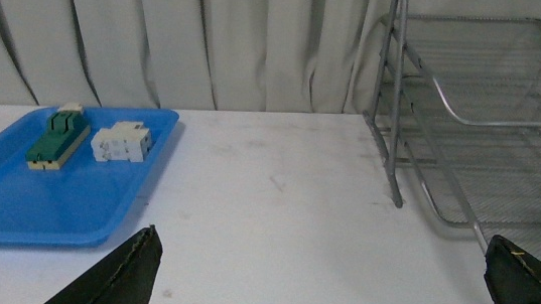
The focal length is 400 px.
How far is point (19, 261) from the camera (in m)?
0.434
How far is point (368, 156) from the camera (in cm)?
63.1
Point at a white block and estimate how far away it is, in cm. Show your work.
Position in the image: (122, 142)
Opposite edges: (92, 140), (151, 142)
Size in pixels = √((151 - 92)² + (142 - 140)²) = 59 px
Real size ≈ 8.5 cm
Depth = focal length · real size / size in pixels = 400 · 8.5 / 59 = 57.6 cm
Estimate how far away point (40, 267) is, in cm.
42.7
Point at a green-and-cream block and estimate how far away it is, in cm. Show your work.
Position in the image: (57, 138)
Opposite edges: (36, 170), (80, 110)
Size in pixels = √((80 - 36)² + (170 - 110)²) = 74 px
Real size ≈ 12.0 cm
Depth = focal length · real size / size in pixels = 400 · 12.0 / 74 = 64.9 cm
